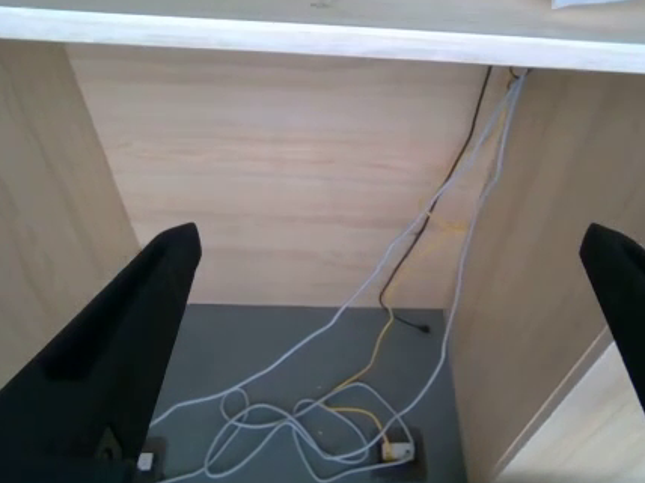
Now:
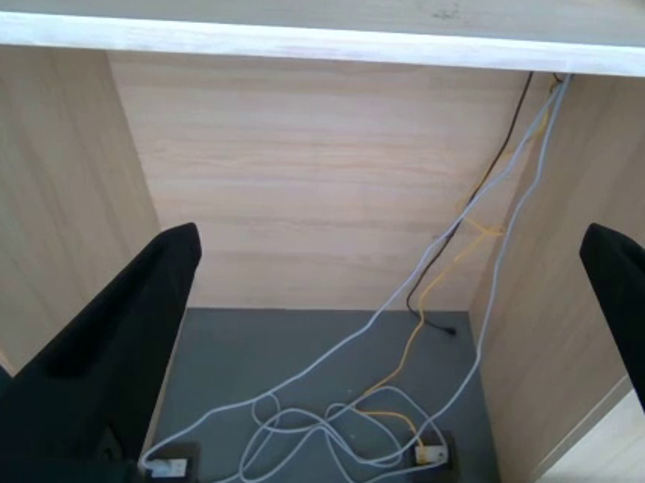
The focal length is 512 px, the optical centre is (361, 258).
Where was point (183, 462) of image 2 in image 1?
[149, 456]
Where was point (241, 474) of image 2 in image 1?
[206, 469]
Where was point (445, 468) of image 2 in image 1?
[411, 465]
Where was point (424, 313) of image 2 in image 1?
[392, 310]
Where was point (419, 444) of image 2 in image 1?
[385, 441]
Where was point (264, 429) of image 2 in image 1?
[232, 424]
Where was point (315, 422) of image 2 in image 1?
[283, 417]
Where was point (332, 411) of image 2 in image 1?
[300, 407]
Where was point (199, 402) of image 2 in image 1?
[168, 397]
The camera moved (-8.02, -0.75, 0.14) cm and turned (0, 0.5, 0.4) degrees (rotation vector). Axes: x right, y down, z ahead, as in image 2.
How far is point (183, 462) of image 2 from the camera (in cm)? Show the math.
Same point in image 1: (149, 456)
Lens distortion: small
Corrected for the turn = (149, 456) rotated by (0, -0.5, -0.4) degrees = (145, 458)
Parallax in x = 145 - 183 = -38 px
Pixels from centre = 145 - 361 = -216 px
Depth = (focal length × move right - pixels from centre × move ahead) / parallax = (512 × (-8.02) - (-216) × 0.14) / (-38) = (-4106.24 - (-30.24)) / (-38) = -4076 / (-38) = 107.3 cm
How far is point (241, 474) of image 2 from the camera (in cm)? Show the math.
Same point in image 1: (206, 469)
Lens distortion: small
Corrected for the turn = (206, 469) rotated by (0, -0.5, -0.4) degrees = (203, 471)
Parallax in x = 203 - 241 = -38 px
Pixels from centre = 203 - 361 = -158 px
Depth = (focal length × move right - pixels from centre × move ahead) / parallax = (512 × (-8.02) - (-158) × 0.14) / (-38) = (-4106.24 - (-22.12)) / (-38) = -4084.12 / (-38) = 107.5 cm
